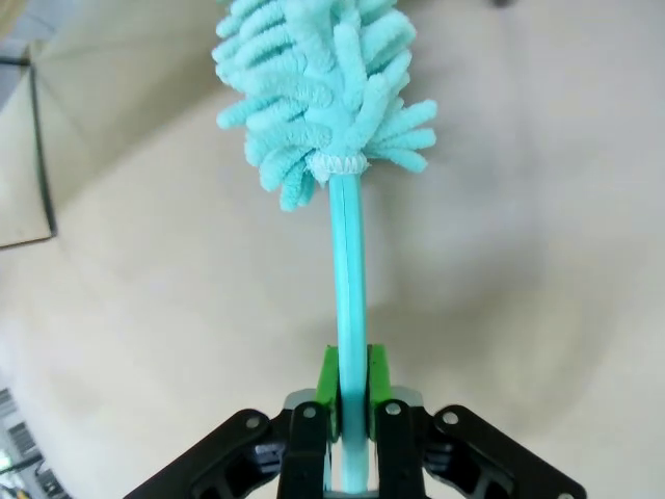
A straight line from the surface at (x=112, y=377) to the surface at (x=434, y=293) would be 303 millimeters long.
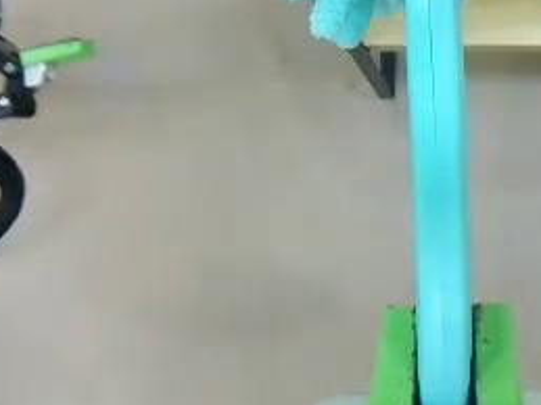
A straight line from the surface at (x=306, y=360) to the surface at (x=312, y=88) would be 212 millimeters long.
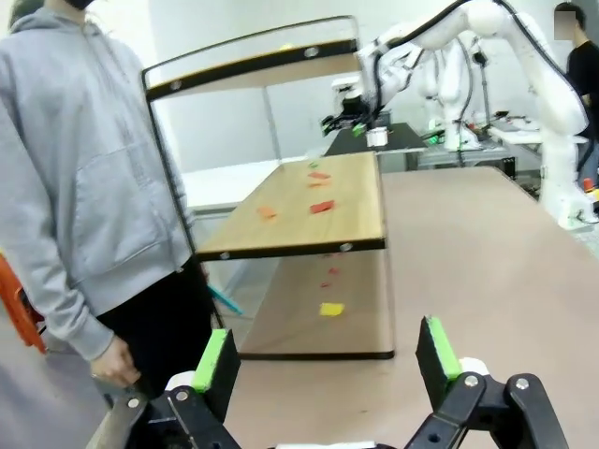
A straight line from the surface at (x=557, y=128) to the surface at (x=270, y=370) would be 918 millimeters long.
